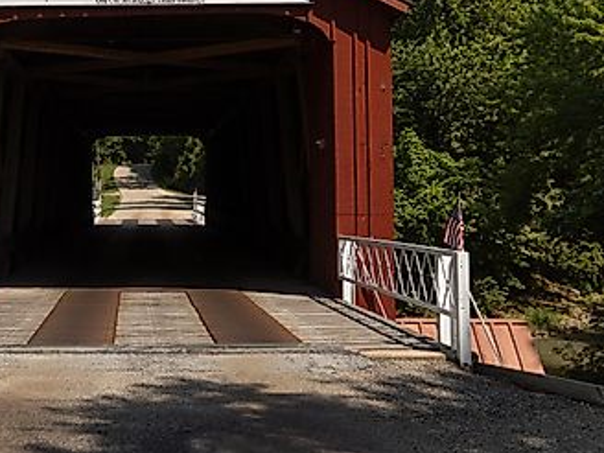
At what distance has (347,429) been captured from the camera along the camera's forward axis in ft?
21.7

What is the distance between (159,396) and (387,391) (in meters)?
1.75

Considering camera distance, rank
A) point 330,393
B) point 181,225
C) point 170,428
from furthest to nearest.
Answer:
point 181,225 → point 330,393 → point 170,428

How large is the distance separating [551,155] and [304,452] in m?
12.7

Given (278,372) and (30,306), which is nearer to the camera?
(278,372)

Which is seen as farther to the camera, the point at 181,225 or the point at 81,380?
the point at 181,225

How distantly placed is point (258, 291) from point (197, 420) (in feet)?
25.0

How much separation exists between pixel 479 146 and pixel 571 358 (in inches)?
235

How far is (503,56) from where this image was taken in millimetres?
24483

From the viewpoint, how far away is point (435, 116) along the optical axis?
876 inches

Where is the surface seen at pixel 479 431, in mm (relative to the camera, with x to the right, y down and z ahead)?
(1095, 1296, 6813)

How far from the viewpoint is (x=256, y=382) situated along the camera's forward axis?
7.96 m

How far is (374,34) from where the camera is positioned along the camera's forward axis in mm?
13277

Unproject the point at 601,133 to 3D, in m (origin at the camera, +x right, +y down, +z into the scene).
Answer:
(3.70, -1.21, 13.46)

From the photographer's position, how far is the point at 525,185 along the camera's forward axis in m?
18.3

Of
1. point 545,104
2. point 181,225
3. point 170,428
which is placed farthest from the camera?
point 181,225

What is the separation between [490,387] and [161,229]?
26.4m

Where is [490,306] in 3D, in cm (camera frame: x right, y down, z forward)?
(356, 151, 2058)

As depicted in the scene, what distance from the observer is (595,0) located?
18.9m

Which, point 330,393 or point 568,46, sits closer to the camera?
point 330,393

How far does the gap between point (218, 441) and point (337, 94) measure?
774 cm

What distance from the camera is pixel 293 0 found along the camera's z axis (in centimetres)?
1290

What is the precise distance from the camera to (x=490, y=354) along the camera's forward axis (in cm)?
1099
